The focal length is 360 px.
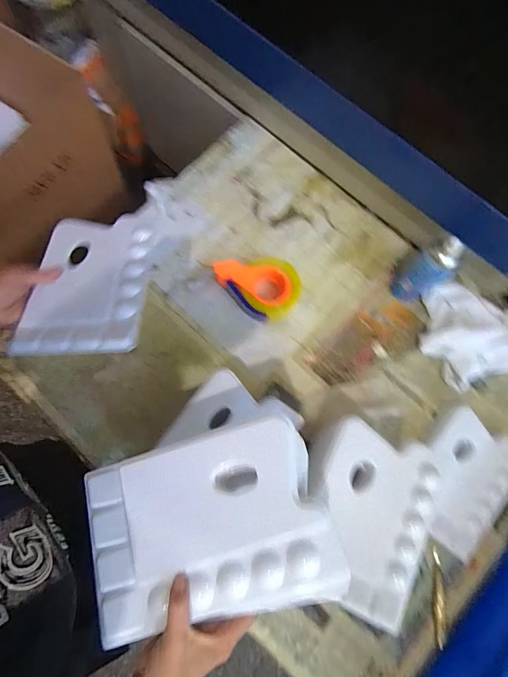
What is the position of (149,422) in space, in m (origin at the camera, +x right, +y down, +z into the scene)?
(-0.204, 0.164, 0.686)

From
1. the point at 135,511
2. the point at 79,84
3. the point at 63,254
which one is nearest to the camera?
the point at 135,511

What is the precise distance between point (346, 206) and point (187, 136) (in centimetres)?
92.2

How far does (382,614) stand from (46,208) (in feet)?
2.897

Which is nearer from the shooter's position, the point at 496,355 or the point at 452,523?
the point at 452,523

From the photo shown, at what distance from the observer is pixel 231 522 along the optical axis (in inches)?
13.65

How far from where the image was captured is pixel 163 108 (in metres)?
1.285

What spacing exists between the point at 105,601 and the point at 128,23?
4.210 ft

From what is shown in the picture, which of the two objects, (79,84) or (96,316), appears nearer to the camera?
(96,316)

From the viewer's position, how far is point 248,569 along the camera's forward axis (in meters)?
0.327

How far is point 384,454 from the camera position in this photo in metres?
0.523

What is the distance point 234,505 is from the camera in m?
0.353

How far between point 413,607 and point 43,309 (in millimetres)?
781

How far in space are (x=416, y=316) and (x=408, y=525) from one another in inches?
17.26

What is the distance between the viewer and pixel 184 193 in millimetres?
822

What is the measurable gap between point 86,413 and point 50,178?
0.466 metres

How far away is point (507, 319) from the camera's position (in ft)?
2.497

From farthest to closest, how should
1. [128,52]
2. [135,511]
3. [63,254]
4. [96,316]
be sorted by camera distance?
[128,52]
[63,254]
[96,316]
[135,511]

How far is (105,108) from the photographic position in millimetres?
1376

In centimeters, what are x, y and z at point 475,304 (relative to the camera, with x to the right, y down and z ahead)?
(44.5, -6.7, 74.7)

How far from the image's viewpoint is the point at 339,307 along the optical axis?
2.520ft

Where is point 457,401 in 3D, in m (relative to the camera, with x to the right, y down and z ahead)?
(0.400, 0.126, 0.723)

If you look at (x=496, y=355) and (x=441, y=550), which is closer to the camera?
(x=441, y=550)
